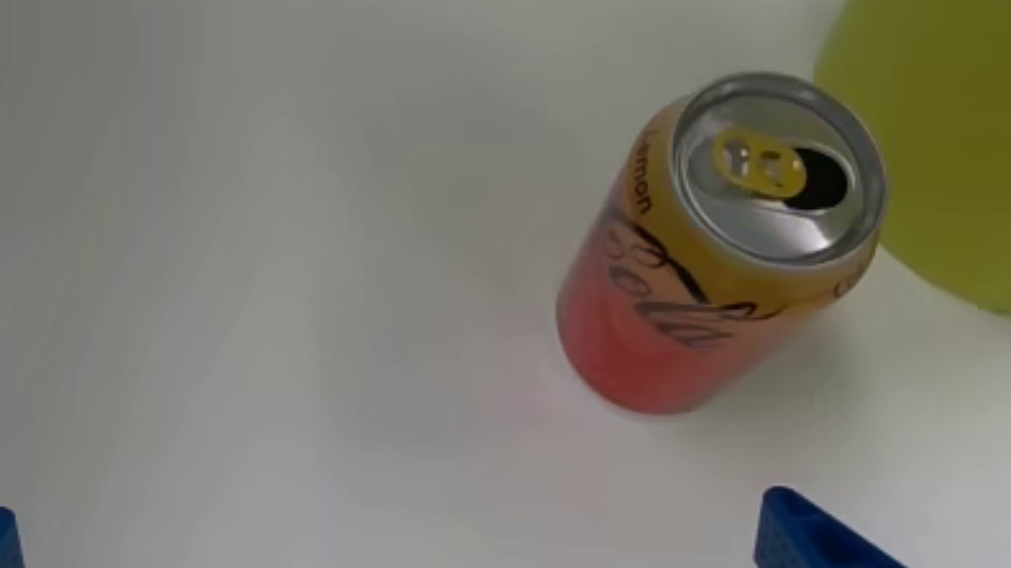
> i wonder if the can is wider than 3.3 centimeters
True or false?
true
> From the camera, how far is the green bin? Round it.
31 centimeters
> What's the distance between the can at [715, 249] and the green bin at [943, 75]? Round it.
12 centimeters
